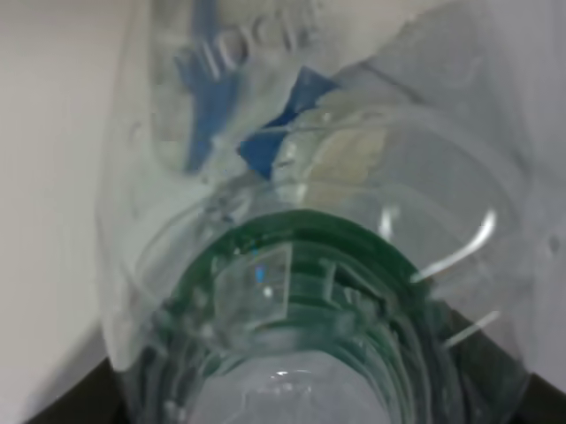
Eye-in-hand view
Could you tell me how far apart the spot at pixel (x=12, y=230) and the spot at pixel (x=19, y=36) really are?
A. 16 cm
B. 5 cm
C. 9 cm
C. 9 cm
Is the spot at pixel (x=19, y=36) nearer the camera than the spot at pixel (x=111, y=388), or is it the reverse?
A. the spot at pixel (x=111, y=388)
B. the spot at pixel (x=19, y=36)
A. the spot at pixel (x=111, y=388)
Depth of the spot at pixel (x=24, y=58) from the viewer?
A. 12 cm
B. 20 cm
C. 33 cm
B. 20 cm
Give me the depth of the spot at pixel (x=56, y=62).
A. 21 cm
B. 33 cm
A. 21 cm
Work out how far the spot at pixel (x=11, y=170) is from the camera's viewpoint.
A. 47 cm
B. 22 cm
B. 22 cm
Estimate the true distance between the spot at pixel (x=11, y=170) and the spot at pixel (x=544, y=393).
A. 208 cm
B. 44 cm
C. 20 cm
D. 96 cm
C. 20 cm
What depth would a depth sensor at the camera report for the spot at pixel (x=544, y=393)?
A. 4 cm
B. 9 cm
B. 9 cm
